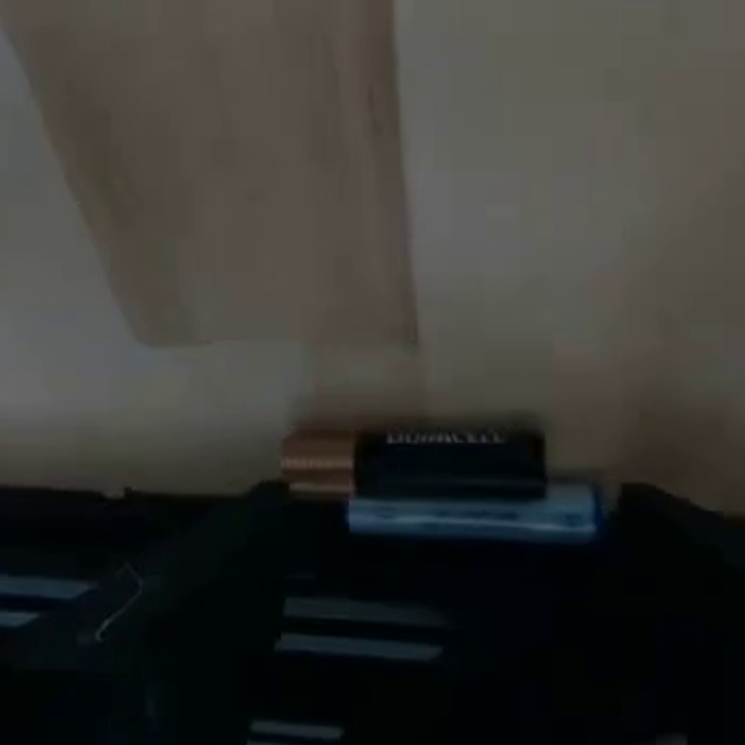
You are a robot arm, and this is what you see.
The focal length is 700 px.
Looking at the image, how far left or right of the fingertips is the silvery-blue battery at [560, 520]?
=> right by 1.6 cm
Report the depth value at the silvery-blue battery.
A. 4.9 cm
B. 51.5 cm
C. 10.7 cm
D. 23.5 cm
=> C.
